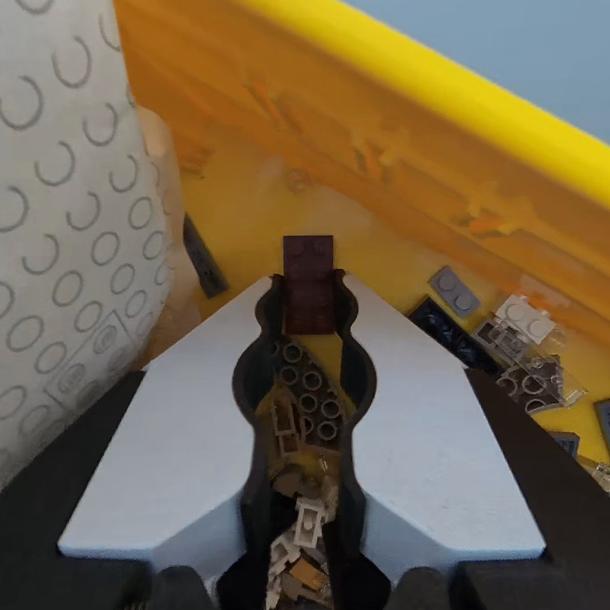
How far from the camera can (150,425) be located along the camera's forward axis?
0.082 metres

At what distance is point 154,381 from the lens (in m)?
0.093

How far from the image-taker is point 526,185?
6.2 centimetres

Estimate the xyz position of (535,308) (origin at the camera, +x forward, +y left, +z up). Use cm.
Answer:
(14.3, -6.9, -0.2)

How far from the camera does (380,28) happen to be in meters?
0.056

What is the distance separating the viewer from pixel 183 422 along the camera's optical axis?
0.273 ft

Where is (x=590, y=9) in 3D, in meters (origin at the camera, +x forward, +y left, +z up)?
(0.139, -0.082, 0.084)

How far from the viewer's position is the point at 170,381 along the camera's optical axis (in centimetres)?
9.3

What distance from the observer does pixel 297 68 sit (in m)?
0.069

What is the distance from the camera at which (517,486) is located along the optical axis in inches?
2.77

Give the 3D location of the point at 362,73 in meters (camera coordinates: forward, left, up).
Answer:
(0.058, -0.007, 0.028)

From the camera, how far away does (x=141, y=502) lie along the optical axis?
0.069 m
